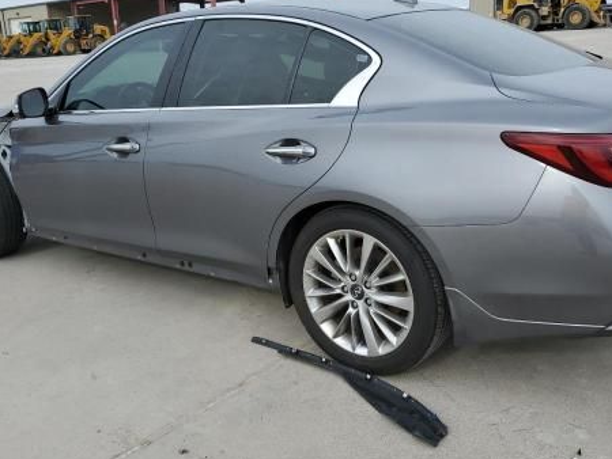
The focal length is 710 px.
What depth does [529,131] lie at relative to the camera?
7.69ft

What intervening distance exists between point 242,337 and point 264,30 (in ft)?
4.71

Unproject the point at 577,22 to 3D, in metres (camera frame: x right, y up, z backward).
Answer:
(10.68, 8.17, -27.39)

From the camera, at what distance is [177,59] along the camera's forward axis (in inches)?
137

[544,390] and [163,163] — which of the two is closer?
[544,390]

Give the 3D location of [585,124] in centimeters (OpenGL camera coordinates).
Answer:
(92, 35, -230)

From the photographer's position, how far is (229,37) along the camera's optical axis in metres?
3.34

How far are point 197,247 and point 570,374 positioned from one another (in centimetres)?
174

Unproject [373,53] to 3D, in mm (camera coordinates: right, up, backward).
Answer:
(270, 707, -2818)

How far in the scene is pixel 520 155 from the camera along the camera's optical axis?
235 cm

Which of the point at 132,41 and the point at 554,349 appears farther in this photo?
the point at 132,41

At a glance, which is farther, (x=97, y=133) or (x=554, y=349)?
(x=97, y=133)

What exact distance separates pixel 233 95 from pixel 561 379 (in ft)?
6.10

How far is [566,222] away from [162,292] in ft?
7.82

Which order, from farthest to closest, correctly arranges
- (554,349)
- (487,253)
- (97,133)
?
(97,133) > (554,349) > (487,253)

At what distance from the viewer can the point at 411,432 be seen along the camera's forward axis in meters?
2.55

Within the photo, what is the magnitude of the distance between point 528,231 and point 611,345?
1075mm

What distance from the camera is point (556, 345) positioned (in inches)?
123

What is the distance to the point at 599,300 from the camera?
2.35m

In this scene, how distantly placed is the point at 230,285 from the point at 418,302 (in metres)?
1.58

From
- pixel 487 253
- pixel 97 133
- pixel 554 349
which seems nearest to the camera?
pixel 487 253

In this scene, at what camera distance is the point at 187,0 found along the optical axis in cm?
5220

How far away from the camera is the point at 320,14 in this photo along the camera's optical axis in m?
3.05
